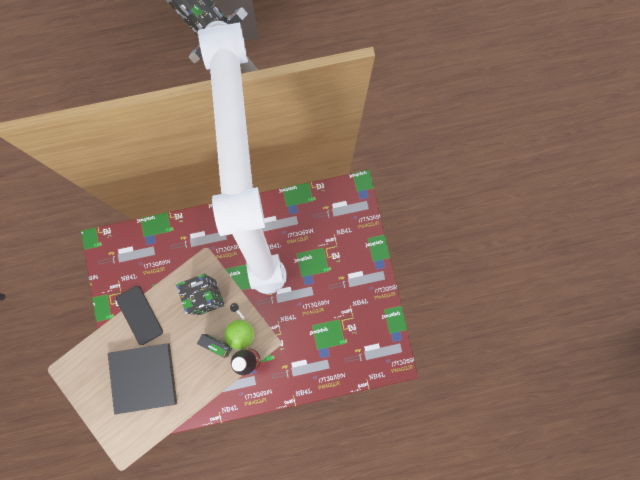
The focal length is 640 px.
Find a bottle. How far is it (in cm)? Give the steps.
Location: (245, 361)
Endpoints: (240, 350), (250, 371)
Span in pixels = sqrt((250 - 240)^2 + (371 - 350)^2) = 23 px
Real span ≈ 5.6 cm
Depth = focal length * real span / span in pixels = 640 * 5.6 / 23 = 155.8 cm
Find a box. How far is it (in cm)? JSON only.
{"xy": [200, 295], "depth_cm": 150.4}
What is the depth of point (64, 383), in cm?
164.7
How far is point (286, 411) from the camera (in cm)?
249.8
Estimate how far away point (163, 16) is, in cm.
273.0
